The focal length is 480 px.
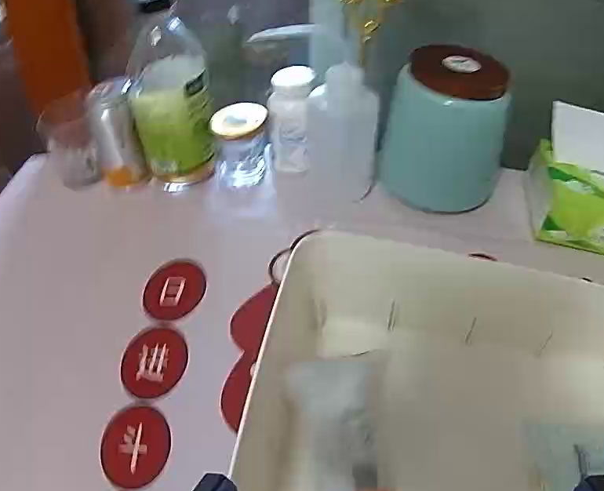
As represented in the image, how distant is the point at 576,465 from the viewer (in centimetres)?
22.8

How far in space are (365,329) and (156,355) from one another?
0.160m

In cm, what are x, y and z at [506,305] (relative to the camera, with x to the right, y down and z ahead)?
(13.7, 3.8, 30.4)

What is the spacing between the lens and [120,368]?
34.3 centimetres

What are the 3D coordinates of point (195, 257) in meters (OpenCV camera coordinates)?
(-0.092, 0.008, 0.413)

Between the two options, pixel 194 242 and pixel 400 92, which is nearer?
pixel 400 92

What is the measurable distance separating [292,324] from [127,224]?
237 millimetres

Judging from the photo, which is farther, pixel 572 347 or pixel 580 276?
pixel 580 276

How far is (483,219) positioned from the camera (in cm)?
43.3

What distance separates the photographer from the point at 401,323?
341mm

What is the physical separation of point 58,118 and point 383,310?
389 mm

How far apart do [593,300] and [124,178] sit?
436mm

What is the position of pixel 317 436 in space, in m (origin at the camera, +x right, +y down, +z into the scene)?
(0.008, 0.121, 0.290)

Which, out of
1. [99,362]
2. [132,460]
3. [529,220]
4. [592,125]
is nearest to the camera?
[132,460]

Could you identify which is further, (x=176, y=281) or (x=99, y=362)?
(x=176, y=281)

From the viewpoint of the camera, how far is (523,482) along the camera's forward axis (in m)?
0.262

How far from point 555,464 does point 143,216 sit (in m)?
0.408

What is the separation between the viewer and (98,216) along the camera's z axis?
1.517ft

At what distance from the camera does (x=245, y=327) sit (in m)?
0.362

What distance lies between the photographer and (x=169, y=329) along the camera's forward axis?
364mm

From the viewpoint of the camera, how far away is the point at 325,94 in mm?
385

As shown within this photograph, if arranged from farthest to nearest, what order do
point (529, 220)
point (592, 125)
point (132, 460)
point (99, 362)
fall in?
point (529, 220) > point (592, 125) > point (99, 362) > point (132, 460)

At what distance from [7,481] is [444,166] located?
0.433m
